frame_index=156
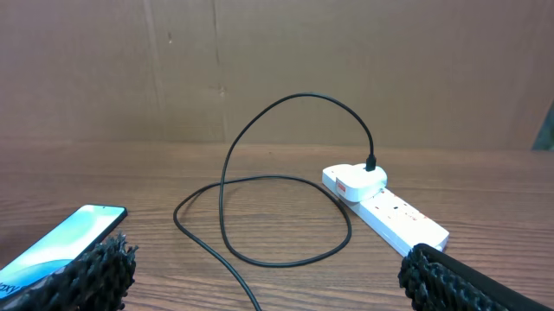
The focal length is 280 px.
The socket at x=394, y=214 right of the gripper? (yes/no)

Yes

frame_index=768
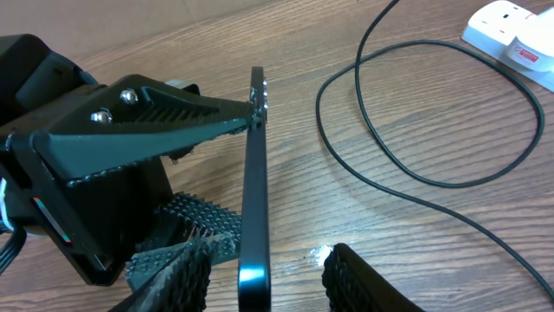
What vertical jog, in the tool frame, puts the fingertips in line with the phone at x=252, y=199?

Up 2.3 centimetres

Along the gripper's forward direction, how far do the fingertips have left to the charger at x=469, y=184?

18.0 centimetres

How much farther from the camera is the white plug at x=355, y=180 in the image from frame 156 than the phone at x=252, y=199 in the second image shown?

30.2 centimetres

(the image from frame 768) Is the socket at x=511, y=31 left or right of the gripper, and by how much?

Right 26.8 centimetres

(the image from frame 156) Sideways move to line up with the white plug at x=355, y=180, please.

Right 11.0 centimetres

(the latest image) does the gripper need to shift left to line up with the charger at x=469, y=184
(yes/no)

No

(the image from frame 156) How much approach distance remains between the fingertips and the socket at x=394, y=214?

22.7 centimetres

